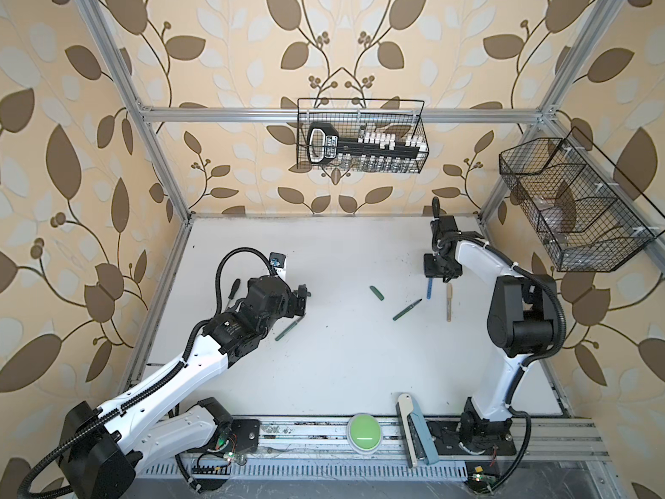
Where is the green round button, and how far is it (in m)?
(364, 435), 0.733 m
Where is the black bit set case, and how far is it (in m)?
(367, 151), 0.846 m
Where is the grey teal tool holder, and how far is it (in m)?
(418, 444), 0.718 m
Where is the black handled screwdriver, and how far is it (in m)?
(231, 294), 0.998 m
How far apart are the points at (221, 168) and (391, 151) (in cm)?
59.5
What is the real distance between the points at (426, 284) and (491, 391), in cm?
44.4
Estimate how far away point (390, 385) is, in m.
0.835
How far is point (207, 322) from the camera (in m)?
0.558
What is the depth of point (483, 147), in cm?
103.1
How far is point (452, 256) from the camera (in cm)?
72.8
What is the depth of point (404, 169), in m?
0.900
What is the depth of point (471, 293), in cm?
100.3
